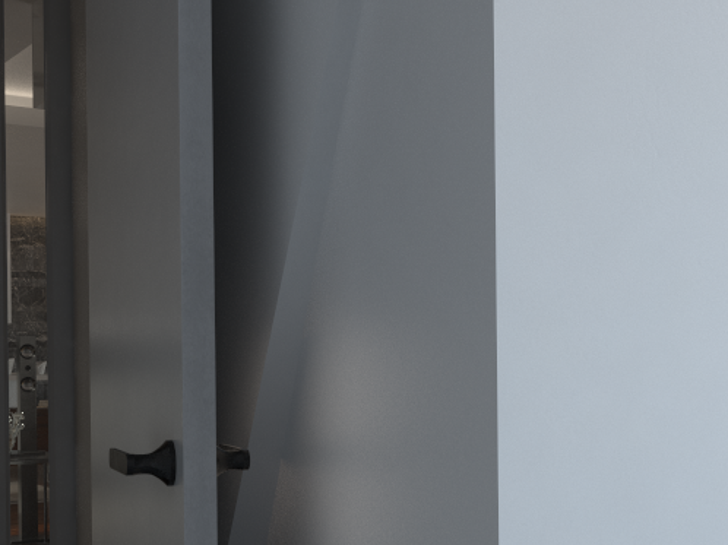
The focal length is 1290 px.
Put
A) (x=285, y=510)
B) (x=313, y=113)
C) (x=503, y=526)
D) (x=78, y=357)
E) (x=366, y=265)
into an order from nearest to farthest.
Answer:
(x=503, y=526)
(x=366, y=265)
(x=313, y=113)
(x=285, y=510)
(x=78, y=357)

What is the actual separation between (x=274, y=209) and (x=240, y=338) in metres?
0.24

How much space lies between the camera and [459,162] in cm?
128

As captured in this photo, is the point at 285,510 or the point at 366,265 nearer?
the point at 366,265

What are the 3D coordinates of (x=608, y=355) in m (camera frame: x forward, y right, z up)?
(1.22, 0.23, -0.08)

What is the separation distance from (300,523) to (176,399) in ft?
0.87

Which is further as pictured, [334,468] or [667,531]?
[334,468]

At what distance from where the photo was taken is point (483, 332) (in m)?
1.22

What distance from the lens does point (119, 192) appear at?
2.22 m

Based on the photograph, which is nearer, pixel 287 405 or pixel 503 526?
pixel 503 526

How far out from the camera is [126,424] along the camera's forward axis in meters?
2.15

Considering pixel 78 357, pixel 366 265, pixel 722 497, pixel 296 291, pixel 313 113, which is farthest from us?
pixel 78 357

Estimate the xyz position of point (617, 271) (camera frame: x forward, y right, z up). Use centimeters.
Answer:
(123, 24, 0)

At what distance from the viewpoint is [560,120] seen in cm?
122

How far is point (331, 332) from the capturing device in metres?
1.71

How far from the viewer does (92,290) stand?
8.35 feet

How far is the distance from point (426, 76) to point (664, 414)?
0.43 m

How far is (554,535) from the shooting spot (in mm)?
1191

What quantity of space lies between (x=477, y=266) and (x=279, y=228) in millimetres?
601

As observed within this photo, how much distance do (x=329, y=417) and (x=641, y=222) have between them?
615 millimetres

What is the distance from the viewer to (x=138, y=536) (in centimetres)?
204

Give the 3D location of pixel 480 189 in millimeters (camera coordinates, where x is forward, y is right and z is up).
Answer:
(1232, 109, 79)

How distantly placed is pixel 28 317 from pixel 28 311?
2 cm
